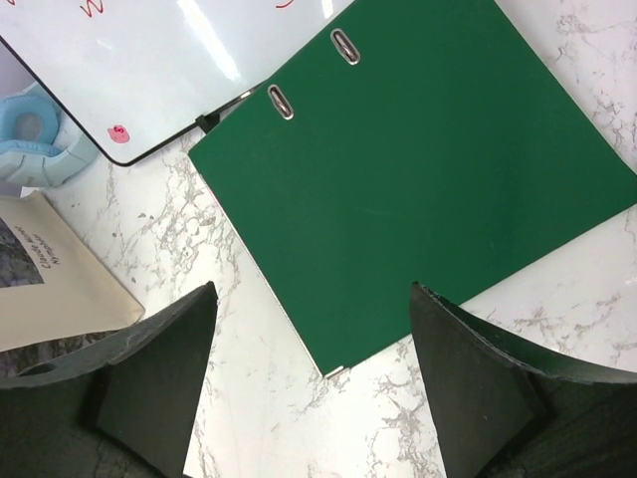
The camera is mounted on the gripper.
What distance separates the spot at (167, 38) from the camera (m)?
0.439 m
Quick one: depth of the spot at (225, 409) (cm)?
43.6 cm
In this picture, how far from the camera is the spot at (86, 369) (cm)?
7.2 cm
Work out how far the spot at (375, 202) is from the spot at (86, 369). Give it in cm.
30.9 cm
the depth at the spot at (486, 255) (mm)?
330 mm
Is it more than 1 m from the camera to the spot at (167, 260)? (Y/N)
N
